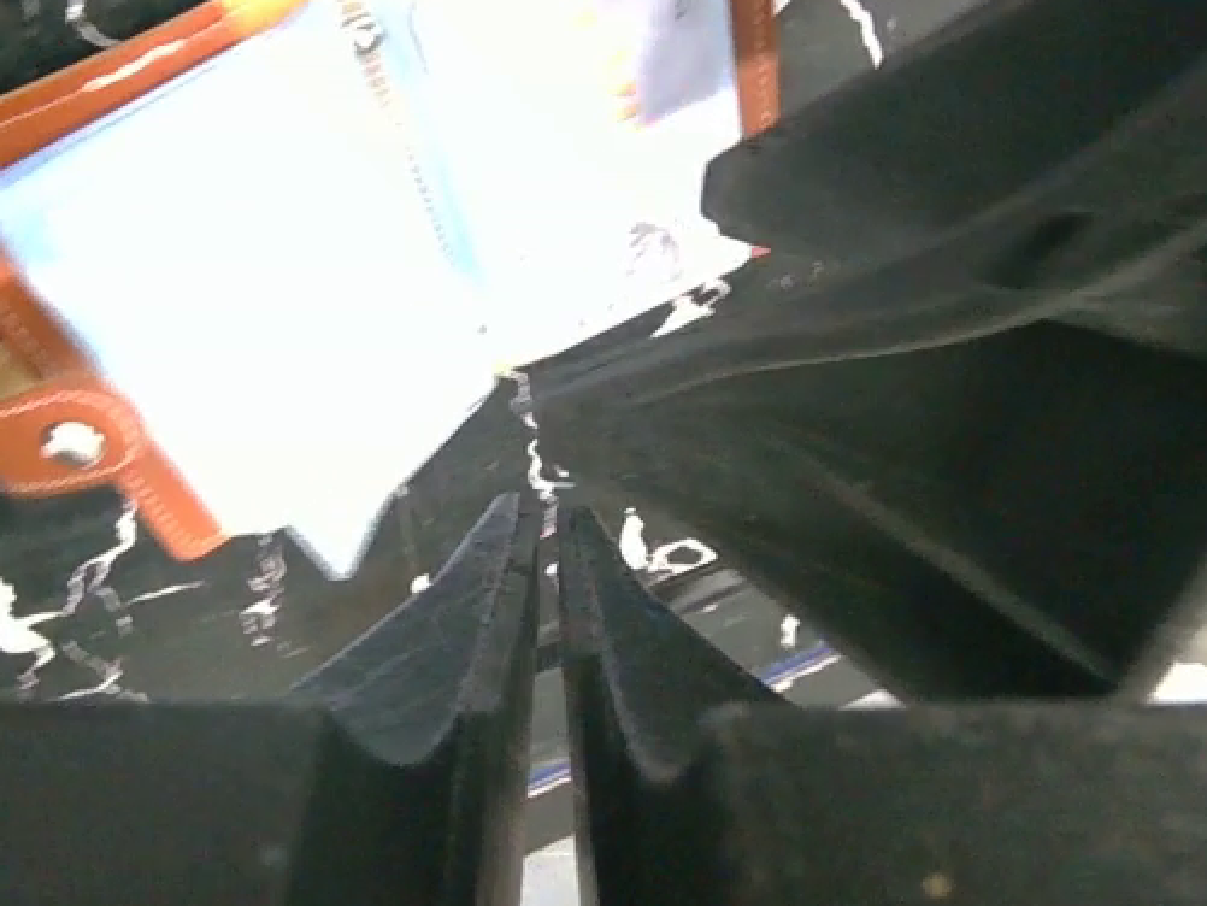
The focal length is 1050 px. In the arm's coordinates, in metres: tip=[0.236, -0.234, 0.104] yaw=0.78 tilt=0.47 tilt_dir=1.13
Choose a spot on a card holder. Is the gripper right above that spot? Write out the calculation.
Card holder: pixel (34, 406)
Spot straight below the gripper: (374, 249)
Gap right in the image: about -0.064 m
Gap up in the image: about 0.002 m
Image right, in the arm's axes = (cos(yaw), sin(yaw)) = (cos(0.78), sin(0.78)) = (0.711, 0.703)
Image up, in the arm's axes = (-sin(yaw), cos(yaw)) = (-0.703, 0.711)
Move = gap right * image right + gap up * image up = -0.064 * (0.711, 0.703) + 0.002 * (-0.703, 0.711) = (-0.047, -0.044) m
Target = tip + move = (0.236, -0.234) + (-0.047, -0.044) = (0.189, -0.278) m
Length of the move = sqrt((-0.047)^2 + (-0.044)^2) = 0.064 m
Lined up (within 0.02 m)? 0.064 >= 0.02, so no
